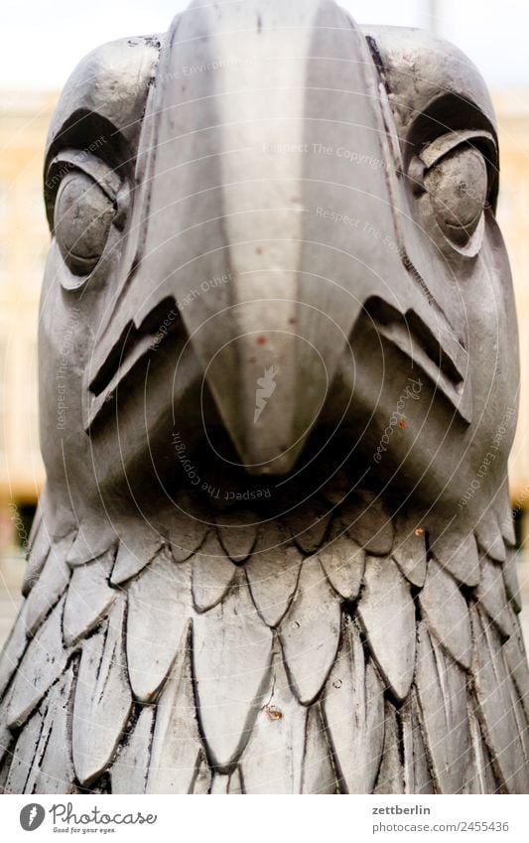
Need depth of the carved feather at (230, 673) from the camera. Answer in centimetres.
About 132.1 centimetres.

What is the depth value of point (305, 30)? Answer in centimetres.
I'd say 123.3 centimetres.

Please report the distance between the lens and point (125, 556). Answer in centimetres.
Roughly 138.9 centimetres.

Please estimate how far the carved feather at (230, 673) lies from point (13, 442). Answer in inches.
Somewhere around 19.8 inches.

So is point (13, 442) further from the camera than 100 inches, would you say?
No

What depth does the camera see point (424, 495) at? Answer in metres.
1.363 metres, roughly.

